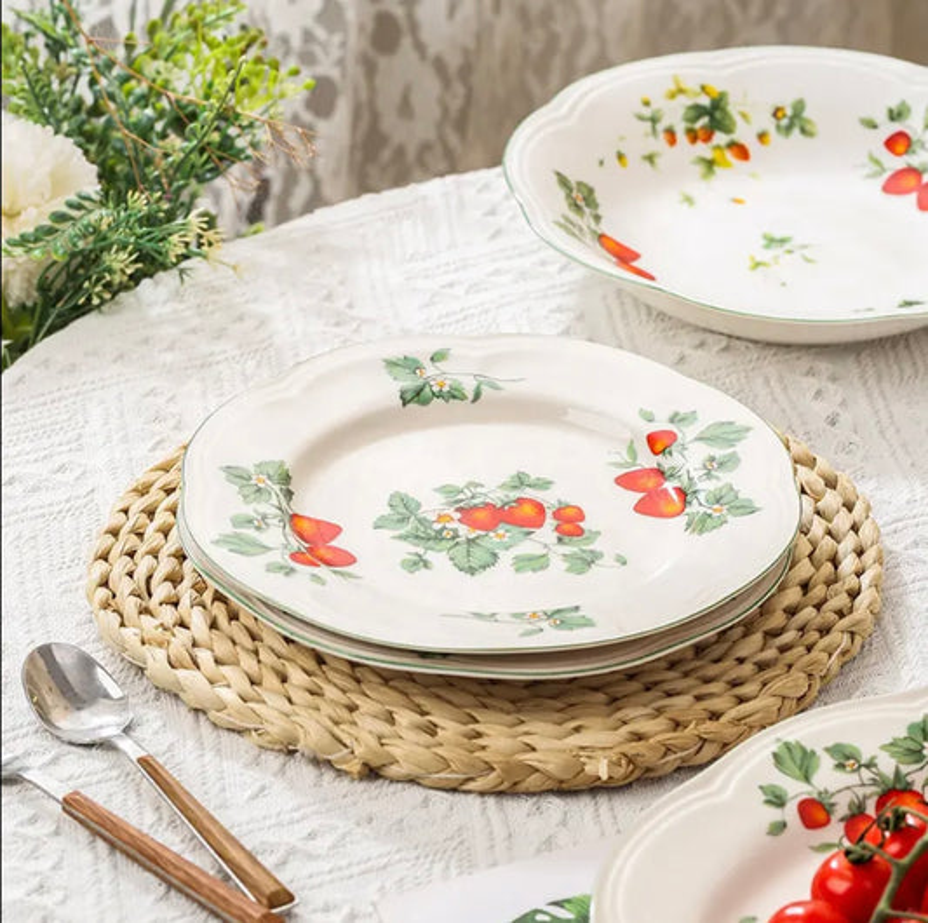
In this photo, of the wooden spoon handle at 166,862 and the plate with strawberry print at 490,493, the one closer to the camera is the wooden spoon handle.
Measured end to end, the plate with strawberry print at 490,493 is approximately 26.6 centimeters.
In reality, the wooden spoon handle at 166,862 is 1.0 centimeters wide.
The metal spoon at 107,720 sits 93.9 centimeters from the camera.
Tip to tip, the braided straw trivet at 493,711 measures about 29.4 centimeters.
